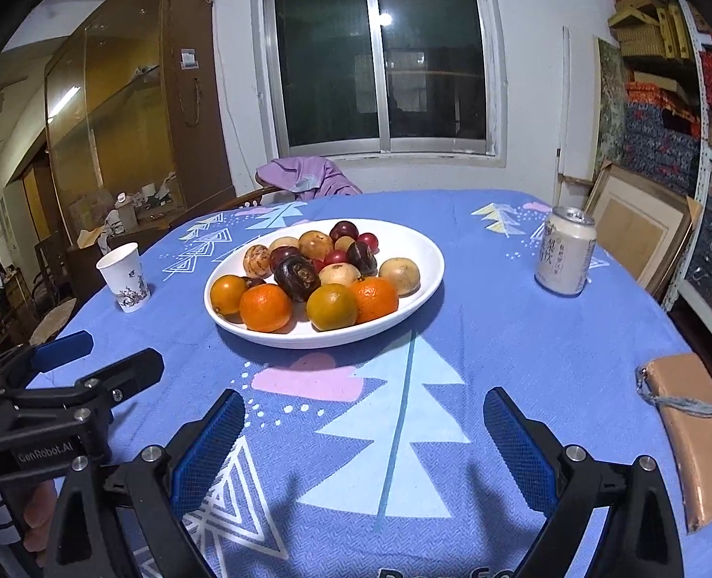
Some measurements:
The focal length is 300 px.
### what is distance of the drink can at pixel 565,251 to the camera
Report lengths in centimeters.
~25.4 cm

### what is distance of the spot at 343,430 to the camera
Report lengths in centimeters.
~18.3 cm

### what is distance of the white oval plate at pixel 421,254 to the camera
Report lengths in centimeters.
~33.6 cm

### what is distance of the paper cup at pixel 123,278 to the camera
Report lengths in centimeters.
~31.7 cm

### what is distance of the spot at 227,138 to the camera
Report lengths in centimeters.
~131.2 cm

